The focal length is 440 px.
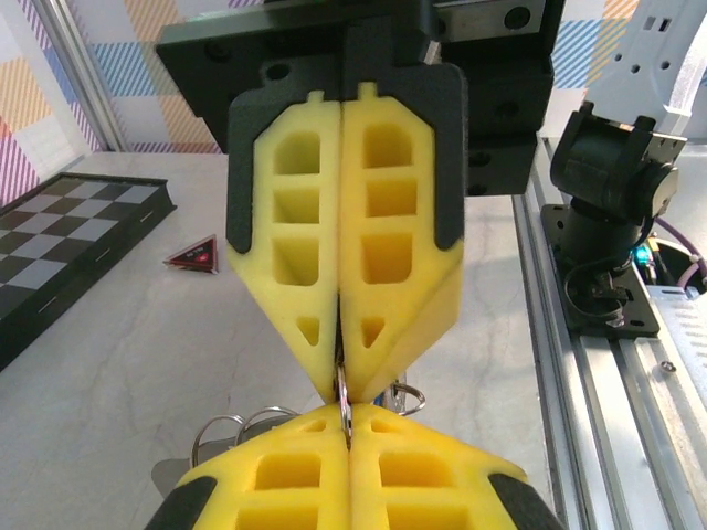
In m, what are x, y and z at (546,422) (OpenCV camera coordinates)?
(0.143, 0.112, 0.309)

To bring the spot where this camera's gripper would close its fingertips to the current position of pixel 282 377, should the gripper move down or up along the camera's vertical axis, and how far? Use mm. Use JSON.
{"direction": "down", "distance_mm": 56}

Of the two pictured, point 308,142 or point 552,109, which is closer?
point 308,142

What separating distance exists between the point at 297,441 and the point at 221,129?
95 mm

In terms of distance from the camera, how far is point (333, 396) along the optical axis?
88 mm

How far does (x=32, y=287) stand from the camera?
410mm

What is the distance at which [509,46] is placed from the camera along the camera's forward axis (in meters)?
0.113

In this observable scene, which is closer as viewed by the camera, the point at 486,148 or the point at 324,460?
the point at 324,460

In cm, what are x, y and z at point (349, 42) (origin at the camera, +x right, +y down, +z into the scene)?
(0.1, -5.0, 9.7)

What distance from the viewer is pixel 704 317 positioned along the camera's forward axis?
37.0 centimetres

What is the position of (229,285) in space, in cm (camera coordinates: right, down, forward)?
(-12.3, 2.0, 45.4)

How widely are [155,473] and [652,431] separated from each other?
345mm

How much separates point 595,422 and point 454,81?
30.2 centimetres

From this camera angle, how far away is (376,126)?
92 millimetres

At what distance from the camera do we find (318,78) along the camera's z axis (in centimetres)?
10.0

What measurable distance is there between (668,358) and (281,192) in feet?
1.223

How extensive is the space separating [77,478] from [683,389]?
17.33 inches

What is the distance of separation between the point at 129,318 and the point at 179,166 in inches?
13.81

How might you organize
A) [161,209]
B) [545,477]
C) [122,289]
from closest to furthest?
[545,477], [122,289], [161,209]

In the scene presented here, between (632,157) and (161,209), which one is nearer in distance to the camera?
(632,157)

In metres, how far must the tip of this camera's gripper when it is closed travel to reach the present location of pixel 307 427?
0.016

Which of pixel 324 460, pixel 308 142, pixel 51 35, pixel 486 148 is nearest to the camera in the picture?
pixel 324 460

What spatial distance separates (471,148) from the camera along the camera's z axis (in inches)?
5.18

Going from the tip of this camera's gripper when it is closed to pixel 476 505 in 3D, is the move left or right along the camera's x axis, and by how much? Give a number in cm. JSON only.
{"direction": "right", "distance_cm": 1.7}

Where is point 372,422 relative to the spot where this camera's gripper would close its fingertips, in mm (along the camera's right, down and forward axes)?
(4, -6, -11)

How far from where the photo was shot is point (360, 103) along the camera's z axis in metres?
0.093

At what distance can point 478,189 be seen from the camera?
0.145m
